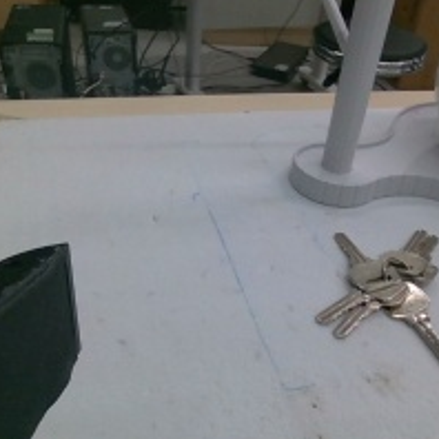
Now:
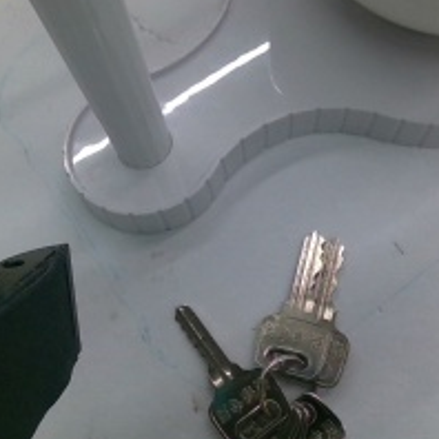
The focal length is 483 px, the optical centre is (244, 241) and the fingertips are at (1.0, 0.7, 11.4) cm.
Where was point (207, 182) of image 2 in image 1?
[368, 184]
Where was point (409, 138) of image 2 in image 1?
out of view
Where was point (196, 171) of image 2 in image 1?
[363, 177]
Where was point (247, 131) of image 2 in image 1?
[393, 173]
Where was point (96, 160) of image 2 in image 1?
[311, 162]
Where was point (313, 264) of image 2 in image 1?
[420, 239]
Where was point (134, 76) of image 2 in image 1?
[354, 125]
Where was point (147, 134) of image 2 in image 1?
[345, 155]
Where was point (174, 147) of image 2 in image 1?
[352, 170]
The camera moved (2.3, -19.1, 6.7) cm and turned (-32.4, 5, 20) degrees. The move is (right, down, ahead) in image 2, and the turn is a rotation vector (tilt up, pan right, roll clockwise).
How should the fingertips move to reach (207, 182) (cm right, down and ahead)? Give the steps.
Match in image 1: (368, 184)
Lens distortion: small
With the camera's turn undone = (368, 184) rotated by (32.4, -5, -20) degrees = (262, -190)
Shift in y = -190 − 182 = -372 px
Pixels from centre = -190 − 241 = -431 px
Depth = (focal length × move down − pixels from centre × move ahead) ÷ shift = (483 × (-19.1) − (-431) × 6.7) ÷ (-372) = (-9225.3 − (-2887.7)) ÷ (-372) = -6337.6 ÷ (-372) = 17.0 cm
Right of the camera = (x − centre x) × depth ÷ focal length = (207 − 244) × 17.0 ÷ 483 = -1.3 cm
Down from the camera = (y − centre y) × depth ÷ focal length = (182 − 241) × 17.0 ÷ 483 = -2.1 cm
From the fingertips = (right, down, depth) − fingertips = (-1.3, -2.1, 17.0) − (1.0, 0.7, 11.4) = (-2.3, -2.8, 5.6) cm
If I closed now, would that point be between the fingertips? no
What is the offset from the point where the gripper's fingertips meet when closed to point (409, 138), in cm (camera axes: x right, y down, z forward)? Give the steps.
Match in image 1: out of view, so can't triangulate
Depth by eye ≈ 18.4 cm
Right of the camera = (x − centre x) × depth ÷ focal length = (409 − 244) × 18.4 ÷ 483 = 6.3 cm
Down from the camera = (y − centre y) × depth ÷ focal length = (138 − 241) × 18.4 ÷ 483 = -3.9 cm
From the fingertips = (right, down, depth) − fingertips = (6.3, -3.9, 18.4) − (1.0, 0.7, 11.4) = (5.3, -4.6, 7.0) cm
If I closed now, would that point be between the fingertips? no
